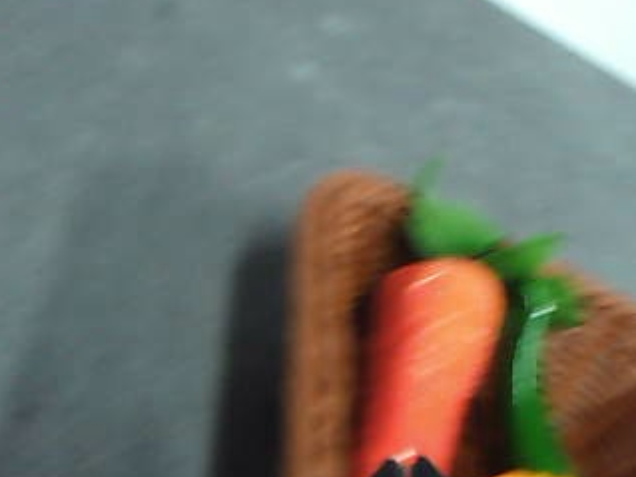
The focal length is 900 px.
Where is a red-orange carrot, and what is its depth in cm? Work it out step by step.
Location: (439, 308)
Edge pixels: (367, 369), (482, 382)
Apparent size = sqrt((482 - 367)^2 + (382 - 369)^2) = 116 px
Real size: about 3.8 cm
Distance = focal length * real size / apparent size = 900 * 3.8 / 116 = 29.5 cm
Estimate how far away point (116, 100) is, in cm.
38.6
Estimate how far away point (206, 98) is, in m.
0.427
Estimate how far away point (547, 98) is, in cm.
69.6
